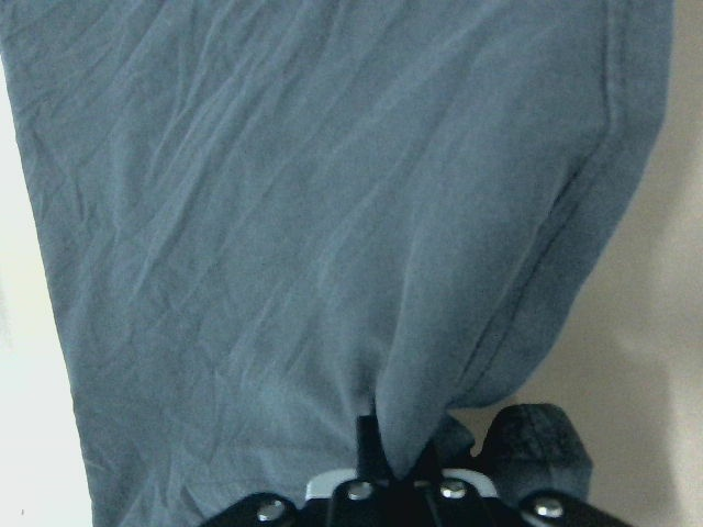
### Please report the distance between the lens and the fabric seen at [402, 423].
approximately 139mm

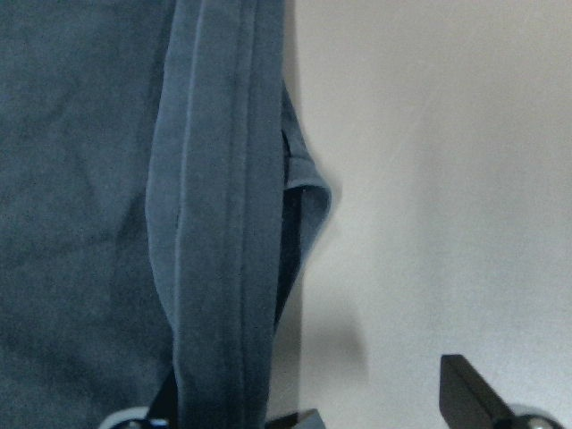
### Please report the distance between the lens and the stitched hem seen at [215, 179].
approximately 147mm

